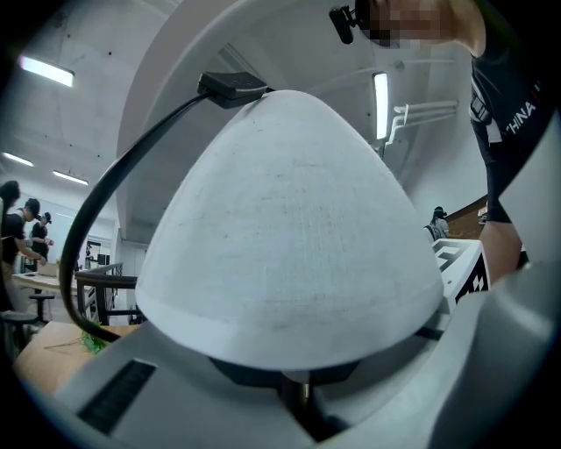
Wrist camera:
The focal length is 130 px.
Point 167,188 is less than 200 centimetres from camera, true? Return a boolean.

False

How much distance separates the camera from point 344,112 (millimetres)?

Approx. 1811 millimetres.

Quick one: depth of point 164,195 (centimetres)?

Approx. 368.1 centimetres.

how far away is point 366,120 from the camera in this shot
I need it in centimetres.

Approx. 191.6 centimetres.

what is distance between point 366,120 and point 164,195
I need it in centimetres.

Approx. 601.3 centimetres.

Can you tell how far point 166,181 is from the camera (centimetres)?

Approx. 325.7 centimetres.

